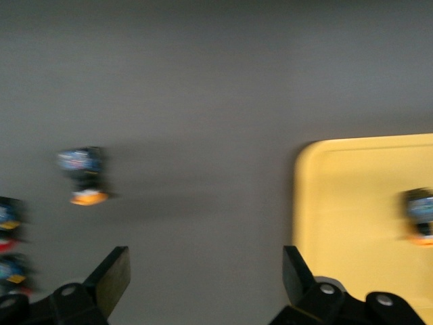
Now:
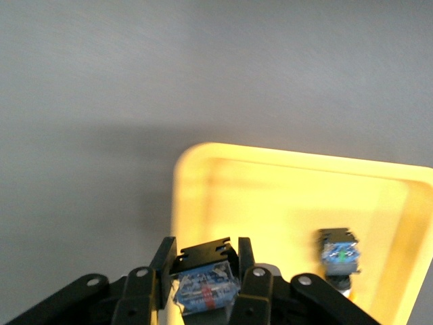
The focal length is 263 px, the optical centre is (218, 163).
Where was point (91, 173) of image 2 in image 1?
[222, 180]
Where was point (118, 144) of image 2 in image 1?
[243, 154]
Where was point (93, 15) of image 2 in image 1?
[220, 60]
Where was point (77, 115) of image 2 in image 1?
[209, 137]
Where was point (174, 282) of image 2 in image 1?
moved
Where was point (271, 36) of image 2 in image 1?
[357, 54]
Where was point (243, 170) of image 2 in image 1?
[343, 157]
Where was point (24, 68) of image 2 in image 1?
[165, 108]
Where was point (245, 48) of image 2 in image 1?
[338, 66]
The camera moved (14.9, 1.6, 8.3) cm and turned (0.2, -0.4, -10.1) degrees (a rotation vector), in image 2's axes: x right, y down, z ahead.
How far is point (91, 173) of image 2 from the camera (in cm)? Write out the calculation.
Same point in image 1: (222, 180)
Lens distortion: small
With the camera's turn undone = (222, 180) rotated by (-0.2, 0.4, 10.1) degrees = (221, 182)
Disparity in x = 221 - 91 = 130 px
Pixels from centre = 221 - 218 = 3 px
Depth = (focal length * move right - pixels from centre * move ahead) / disparity = (263 * 14.9 - 3 * 8.3) / 130 = (3918.7 - 24.9) / 130 = 3893.8 / 130 = 30.0 cm
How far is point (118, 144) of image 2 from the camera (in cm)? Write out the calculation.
Same point in image 1: (243, 154)
Lens distortion: small
With the camera's turn undone = (243, 154) rotated by (-0.2, 0.4, 10.1) degrees = (246, 160)
Disparity in x = 246 - 118 = 128 px
Pixels from centre = 246 - 218 = 28 px
Depth = (focal length * move right - pixels from centre * move ahead) / disparity = (263 * 14.9 - 28 * 8.3) / 128 = (3918.7 - 232.4) / 128 = 3686.3 / 128 = 28.8 cm
